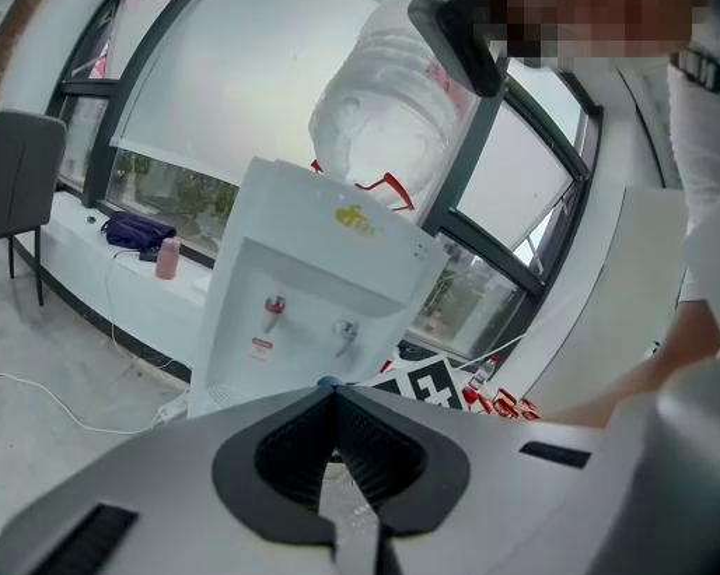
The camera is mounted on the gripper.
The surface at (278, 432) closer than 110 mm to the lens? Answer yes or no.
Yes.
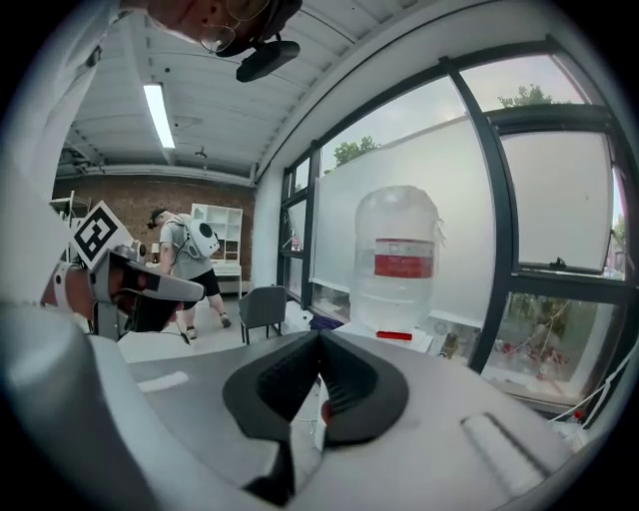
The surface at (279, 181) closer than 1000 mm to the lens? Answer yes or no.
No.
